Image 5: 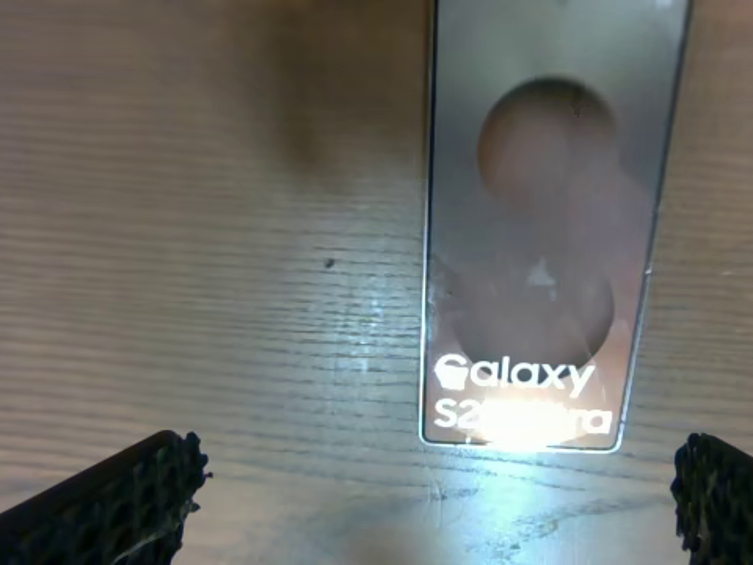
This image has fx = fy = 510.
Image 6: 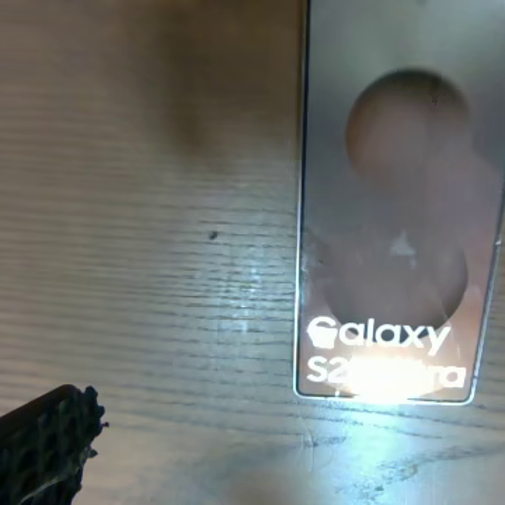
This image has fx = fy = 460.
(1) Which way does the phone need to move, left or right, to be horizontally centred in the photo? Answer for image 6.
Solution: Left.
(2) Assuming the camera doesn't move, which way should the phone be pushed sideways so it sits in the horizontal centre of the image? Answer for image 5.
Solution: Left.
